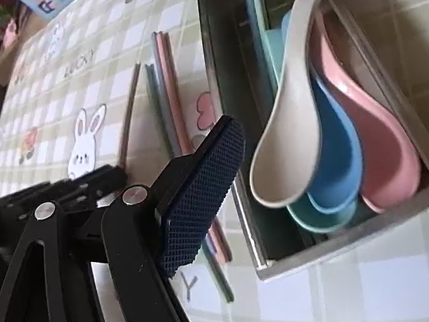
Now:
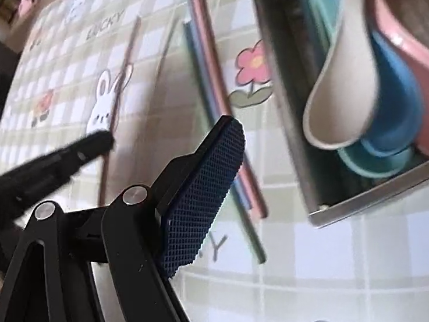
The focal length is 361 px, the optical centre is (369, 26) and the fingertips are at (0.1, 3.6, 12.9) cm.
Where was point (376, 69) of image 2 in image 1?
[319, 119]
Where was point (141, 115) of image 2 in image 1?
[115, 157]
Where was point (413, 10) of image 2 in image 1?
[357, 53]
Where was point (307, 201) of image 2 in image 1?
[254, 257]
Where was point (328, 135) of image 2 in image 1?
[273, 192]
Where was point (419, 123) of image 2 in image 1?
[363, 177]
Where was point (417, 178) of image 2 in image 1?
[366, 230]
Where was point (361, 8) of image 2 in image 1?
[304, 53]
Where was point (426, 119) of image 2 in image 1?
[369, 172]
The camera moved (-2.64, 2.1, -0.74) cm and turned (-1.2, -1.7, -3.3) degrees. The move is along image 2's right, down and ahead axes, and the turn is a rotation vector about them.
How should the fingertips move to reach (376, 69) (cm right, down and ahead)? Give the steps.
Same point in image 1: (319, 119)
Lens distortion: small
Corrected for the turn = (319, 119) rotated by (1.2, 1.7, 3.3) degrees = (325, 108)
Parallax in x = 325 - 376 = -51 px
Pixels from centre = 325 - 369 = -44 px
Depth = (focal length · move right - pixels from centre · move ahead) / parallax = (361 · (-2.64) - (-44) · (-0.74)) / (-51) = (-953.04 - 32.56) / (-51) = -985.6 / (-51) = 19.3 cm
Right of the camera = (x - centre x) · depth / focal length = (376 - 369) · 19.3 / 361 = 0.4 cm
Down from the camera = (y - centre y) · depth / focal length = (69 - 26) · 19.3 / 361 = 2.3 cm
From the fingertips = (right, down, depth) - fingertips = (0.4, 2.3, 19.3) - (0.1, 3.6, 12.9) = (0.3, -1.3, 6.4) cm
If I closed now, would that point be between the fingertips? no
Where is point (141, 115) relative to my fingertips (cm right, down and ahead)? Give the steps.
Same point in image 1: (115, 157)
Lens distortion: too large to triangulate
Depth ≈ 27.0 cm
Right of the camera ≈ -20.6 cm
Down from the camera ≈ 8.0 cm
From the fingertips = (right, down, depth) - fingertips = (-20.6, 8.0, 27.0) - (0.1, 3.6, 12.9) = (-20.7, 4.4, 14.1) cm
If I closed now, would that point be between the fingertips? no
